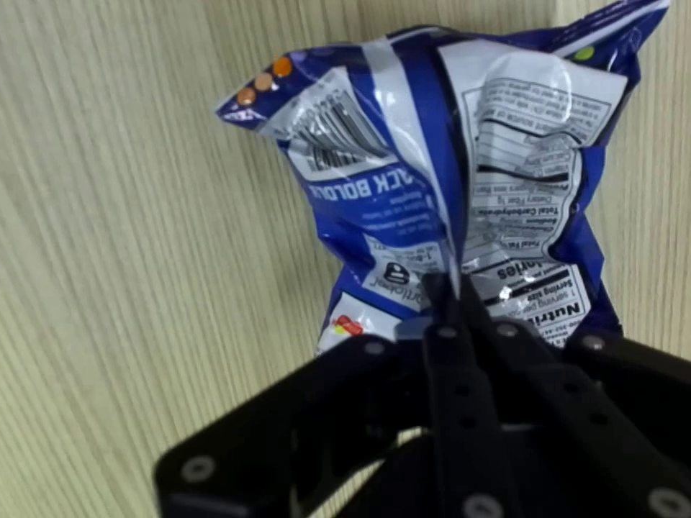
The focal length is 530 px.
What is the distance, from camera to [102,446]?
25.2 cm

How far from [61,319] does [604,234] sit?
0.751 feet

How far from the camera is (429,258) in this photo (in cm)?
15.8

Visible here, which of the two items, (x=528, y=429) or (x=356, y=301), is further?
(x=356, y=301)

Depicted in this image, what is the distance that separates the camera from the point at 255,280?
221mm

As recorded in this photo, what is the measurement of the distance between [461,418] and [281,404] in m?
0.034

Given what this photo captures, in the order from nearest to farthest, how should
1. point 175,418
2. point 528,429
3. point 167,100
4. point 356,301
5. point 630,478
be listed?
point 630,478 → point 528,429 → point 356,301 → point 167,100 → point 175,418

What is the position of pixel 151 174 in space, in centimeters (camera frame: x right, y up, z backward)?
(-7.5, 3.3, -20.4)

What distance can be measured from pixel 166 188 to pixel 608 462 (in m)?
0.177

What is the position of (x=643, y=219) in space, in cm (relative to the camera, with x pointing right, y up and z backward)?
(11.9, 1.6, -21.0)

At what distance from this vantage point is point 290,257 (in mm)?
217

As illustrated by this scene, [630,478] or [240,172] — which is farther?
[240,172]

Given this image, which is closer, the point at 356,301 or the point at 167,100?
the point at 356,301

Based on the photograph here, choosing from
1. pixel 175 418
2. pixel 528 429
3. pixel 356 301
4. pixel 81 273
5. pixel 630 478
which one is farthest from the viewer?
pixel 175 418

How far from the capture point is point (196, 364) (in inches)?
9.26

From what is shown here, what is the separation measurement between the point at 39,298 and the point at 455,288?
0.175 m

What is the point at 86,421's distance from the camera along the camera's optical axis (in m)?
0.247

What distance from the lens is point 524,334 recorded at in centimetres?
12.8

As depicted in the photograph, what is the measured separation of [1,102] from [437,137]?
0.530 feet

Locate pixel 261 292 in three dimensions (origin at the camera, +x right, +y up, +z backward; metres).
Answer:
(-0.035, -0.014, -0.223)

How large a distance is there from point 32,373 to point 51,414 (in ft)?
0.075

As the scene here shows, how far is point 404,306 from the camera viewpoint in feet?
0.548

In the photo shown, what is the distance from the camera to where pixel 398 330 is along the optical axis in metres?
0.162
